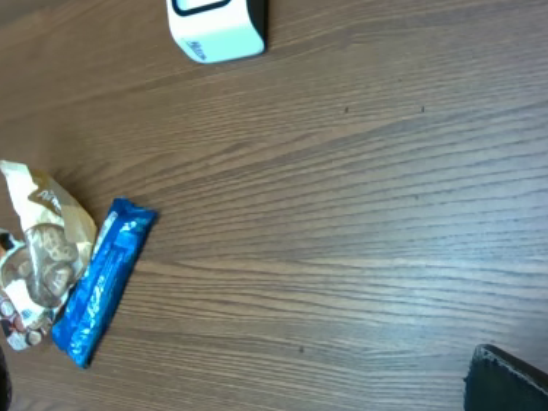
**What is the direct line distance between the surface at (146, 156) and the surface at (44, 341)?**
about 25.9 cm

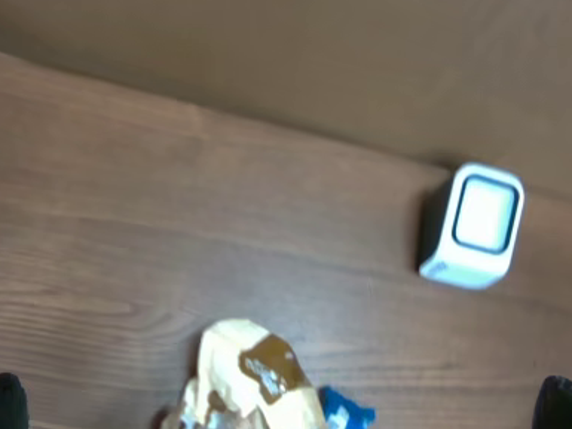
**What is the direct line distance between the surface at (434, 118) and the surface at (14, 256)?**
about 48.8 cm

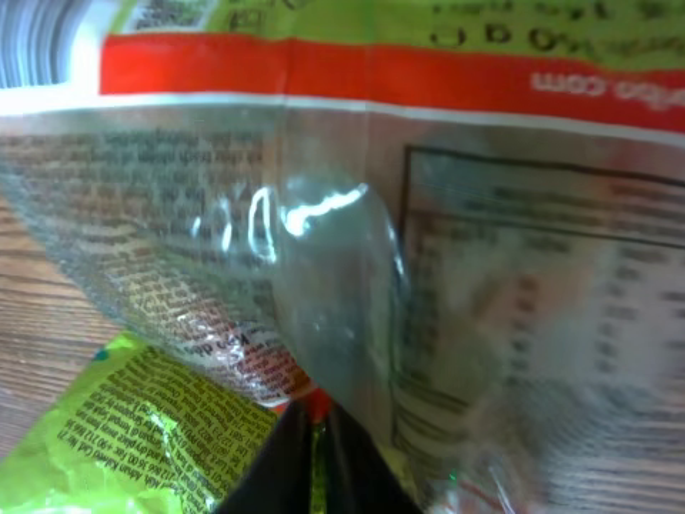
**What is the direct line distance between the surface at (403, 447) and the surface at (570, 107)?**
about 8.5 cm

